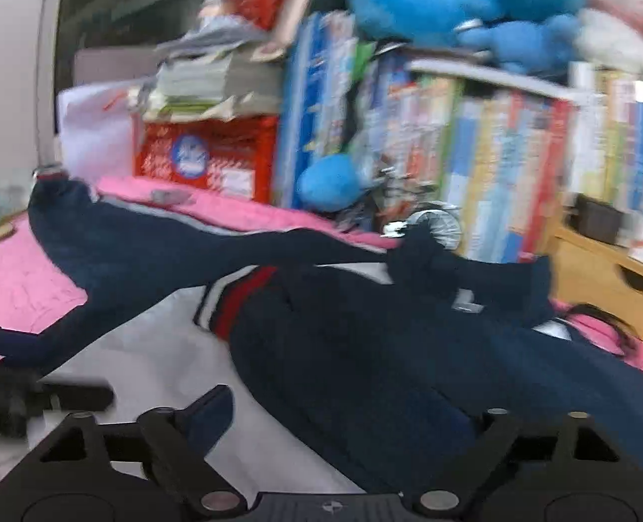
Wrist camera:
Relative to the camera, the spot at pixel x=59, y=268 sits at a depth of 33.1 cm.
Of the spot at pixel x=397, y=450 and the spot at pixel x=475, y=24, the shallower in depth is the spot at pixel x=397, y=450.
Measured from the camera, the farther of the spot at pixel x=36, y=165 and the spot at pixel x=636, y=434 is the spot at pixel x=36, y=165.
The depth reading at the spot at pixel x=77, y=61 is 51.2 cm.
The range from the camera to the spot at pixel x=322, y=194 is 44.6 cm.
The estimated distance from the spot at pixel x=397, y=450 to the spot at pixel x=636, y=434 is 16.9 cm.
